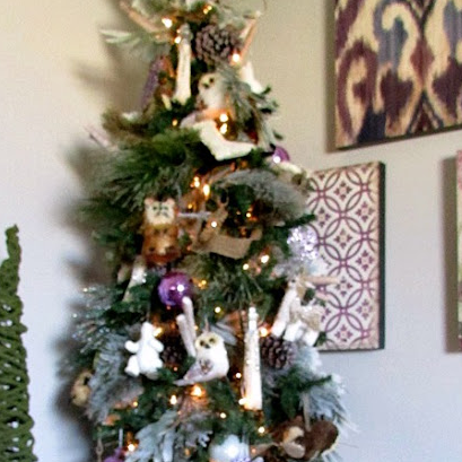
Question: Please estimate how far the owl ornament at x=160, y=231 lies from the green yarn cone tree at x=3, y=398. [m] Round it. Answer in JSON.
Answer: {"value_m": 0.4}

Question: Next: overall length of the owl ornament at x=160, y=231. [m] Round it. Answer in JSON.
Answer: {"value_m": 0.1}

Question: Say the depth of the green yarn cone tree at x=3, y=398. [m] Round it. Answer in JSON.
Answer: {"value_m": 1.7}

Question: Determine whether the owl ornament at x=160, y=231 is narrower than 0.03 metres. Answer in JSON.
Answer: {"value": false}

